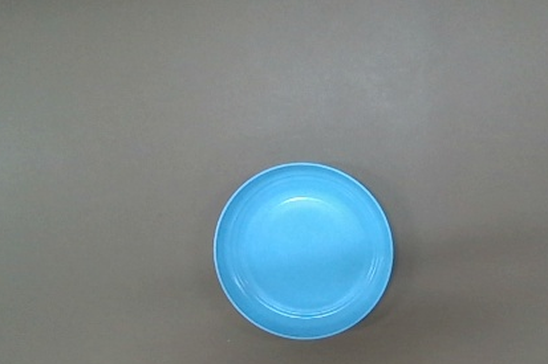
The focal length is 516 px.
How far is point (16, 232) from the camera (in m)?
0.600
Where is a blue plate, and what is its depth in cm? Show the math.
Pixel: (305, 250)
Edges: (214, 251), (393, 251)
Size in pixels = 393 - 214 = 179 px
True size ≈ 19.7 cm
Distance = focal length * true size / size in pixels = 516 * 19.7 / 179 = 56.8 cm
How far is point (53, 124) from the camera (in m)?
0.584
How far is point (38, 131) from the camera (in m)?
0.586
